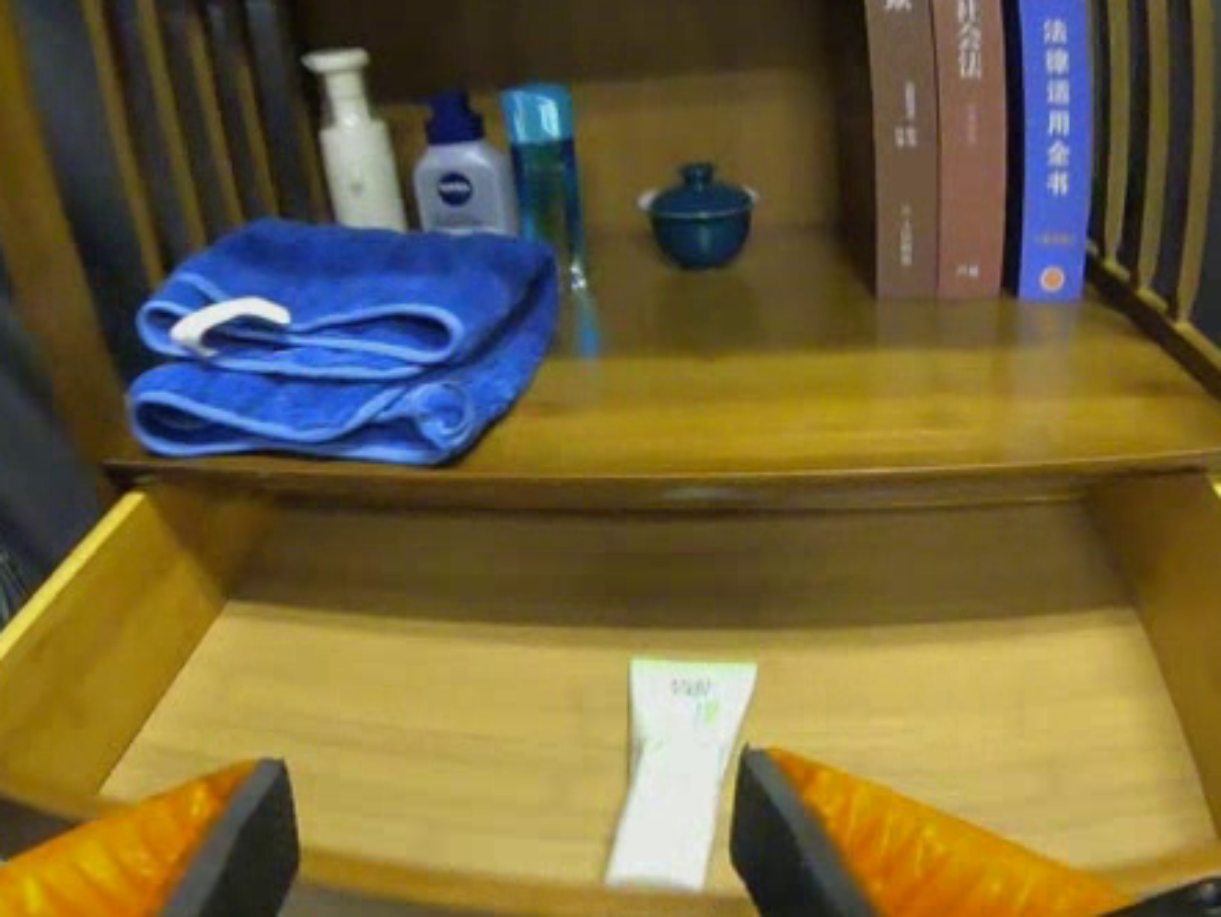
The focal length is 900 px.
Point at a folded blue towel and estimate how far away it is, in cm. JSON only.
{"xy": [338, 341], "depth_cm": 39.1}
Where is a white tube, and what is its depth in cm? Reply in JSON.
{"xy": [678, 769], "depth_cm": 32.6}
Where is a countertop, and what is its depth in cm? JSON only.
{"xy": [882, 396], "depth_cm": 38.1}
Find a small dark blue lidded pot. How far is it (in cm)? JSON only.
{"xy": [700, 216], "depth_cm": 52.5}
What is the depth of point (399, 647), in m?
0.42
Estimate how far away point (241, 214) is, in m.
0.54
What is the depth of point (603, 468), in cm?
35.7
